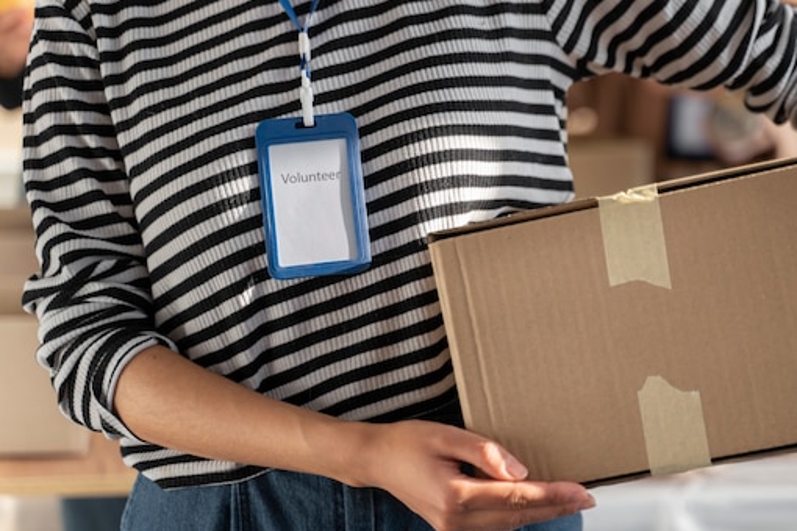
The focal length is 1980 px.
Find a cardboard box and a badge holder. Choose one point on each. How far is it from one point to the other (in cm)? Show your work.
Cardboard box: at (668, 324), depth: about 132.2 cm
Badge holder: at (313, 197), depth: about 142.8 cm
Offset in the image plane: about 26.2 cm
Depth offset = 142.8 - 132.2 = 10.6 cm
Straight-line distance = sqrt(offset in the image plane^2 + depth offset^2) = sqrt(26.2^2 + 10.6^2) = 28.3 cm
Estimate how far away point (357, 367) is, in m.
1.42
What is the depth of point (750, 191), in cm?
131.0
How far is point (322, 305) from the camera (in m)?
1.43
